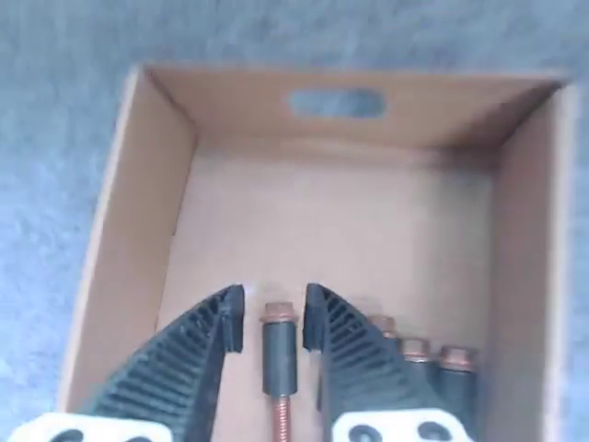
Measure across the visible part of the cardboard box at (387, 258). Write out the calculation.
Actual size ≈ 17.9 cm
Endpoints: (89, 251), (564, 263)
Apparent size = √((564 − 89)² + (263 − 251)²) = 475 px
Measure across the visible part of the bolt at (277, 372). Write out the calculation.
Actual size ≈ 1.6 cm
Endpoints: (263, 372), (296, 372)
Apparent size = 296 − 263 = 33 px
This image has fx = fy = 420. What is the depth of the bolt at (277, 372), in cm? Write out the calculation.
Depth = focal length × actual size / apparent size = 420 × 1.6 / 33 = 20.4 cm
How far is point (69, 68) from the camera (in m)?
0.273
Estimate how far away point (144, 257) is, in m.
0.207
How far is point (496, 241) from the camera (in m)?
0.207
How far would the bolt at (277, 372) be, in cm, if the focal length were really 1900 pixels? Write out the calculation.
Depth = focal length × actual size / apparent size = 1900 × 1.6 / 33 = 92.1 cm
